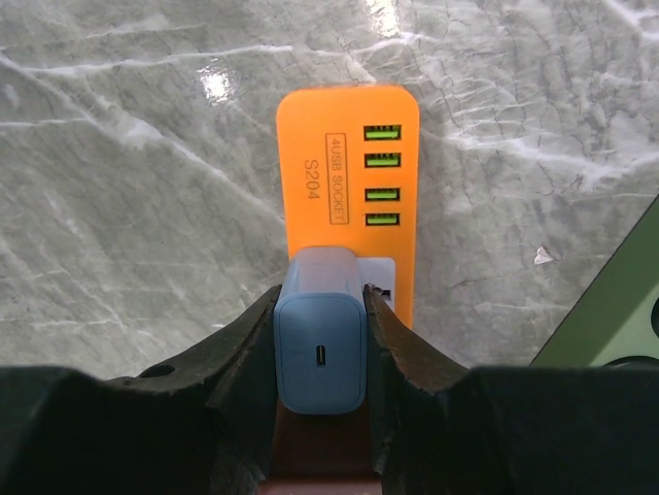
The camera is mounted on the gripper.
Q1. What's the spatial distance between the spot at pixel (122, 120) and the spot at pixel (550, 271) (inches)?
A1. approx. 7.9 in

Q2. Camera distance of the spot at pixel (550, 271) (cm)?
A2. approx. 18.6 cm

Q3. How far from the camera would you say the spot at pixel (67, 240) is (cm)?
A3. approx. 19.7 cm

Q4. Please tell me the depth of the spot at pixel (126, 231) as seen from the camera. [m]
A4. approx. 0.193 m

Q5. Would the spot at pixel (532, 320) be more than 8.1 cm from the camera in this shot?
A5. yes

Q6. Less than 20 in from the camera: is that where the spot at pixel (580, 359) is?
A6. yes

